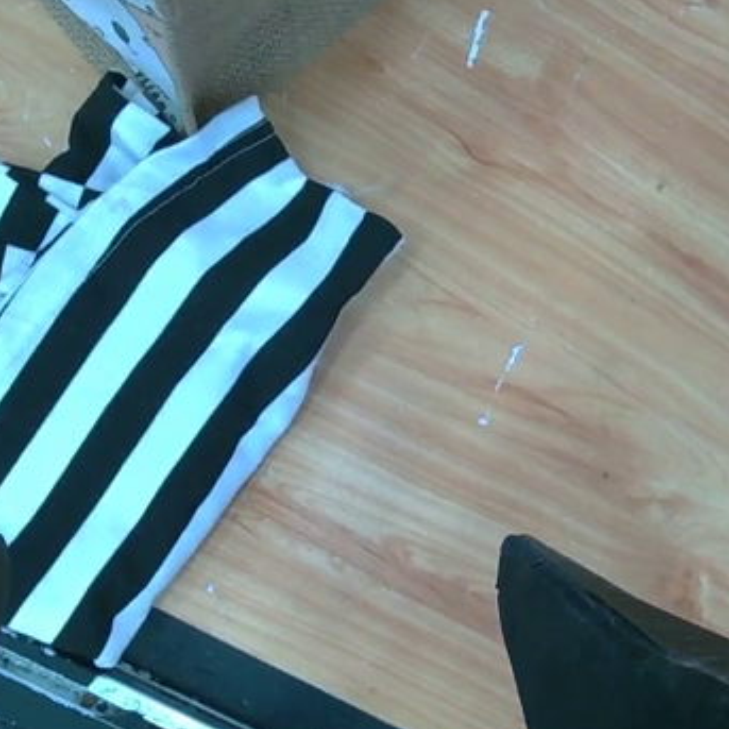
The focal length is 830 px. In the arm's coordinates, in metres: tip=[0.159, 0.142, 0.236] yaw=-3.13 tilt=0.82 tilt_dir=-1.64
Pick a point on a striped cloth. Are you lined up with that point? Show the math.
Striped cloth: pixel (90, 347)
Going straight down, the gripper lands at: (229, 470)
Gap right in the image ≈ -0.057 m
Gap up in the image ≈ 0.052 m
Image right, in the arm's axes = (cos(yaw), sin(yaw)) = (cos(-3.13), sin(-3.13)) = (-1.000, -0.012)
Image up, in the arm's axes = (-sin(yaw), cos(yaw)) = (0.012, -1.000)
Move = gap right × image right + gap up × image up = -0.057 × (-1.000, -0.012) + 0.052 × (0.012, -1.000) = (0.058, -0.051) m
Target = tip + move = (0.159, 0.142) + (0.058, -0.051) = (0.217, 0.091) m
Distance to move = √(0.058² + (-0.051)²) = 0.077 m
Lined up (within 0.02 m)? 0.077 ≥ 0.02, so no
